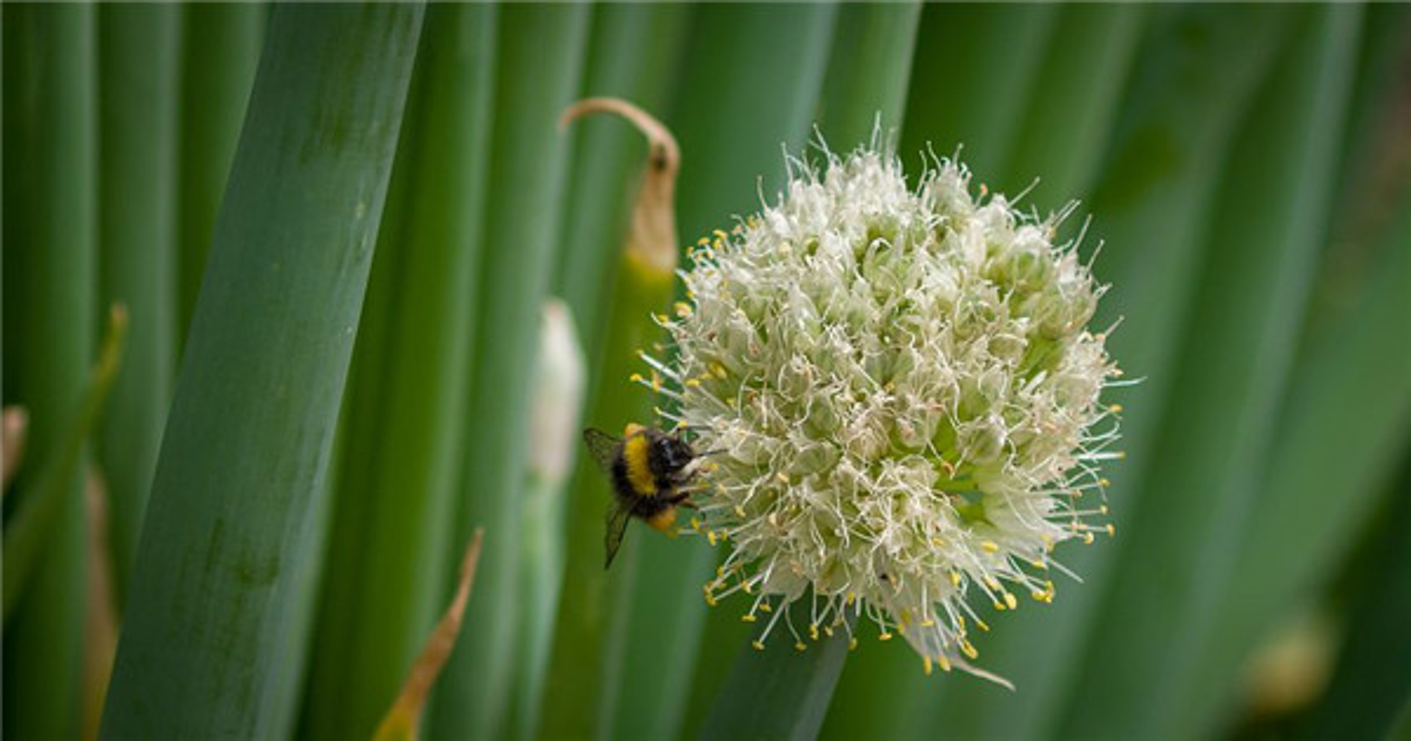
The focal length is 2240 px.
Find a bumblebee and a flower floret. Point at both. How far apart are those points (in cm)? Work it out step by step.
Bumblebee: pixel (643, 478), depth ≈ 25.6 cm
Flower floret: pixel (890, 403), depth ≈ 22.6 cm
Gap in the image plane ≈ 2.7 cm
Depth gap = 25.6 - 22.6 = 3.0 cm
Straight-line distance = √(gap in the image plane² + depth gap²) = √(2.7² + 3.0²) = 4.0 cm
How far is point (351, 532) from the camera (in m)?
0.336
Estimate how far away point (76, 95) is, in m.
0.303
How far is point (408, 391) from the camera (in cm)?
31.8
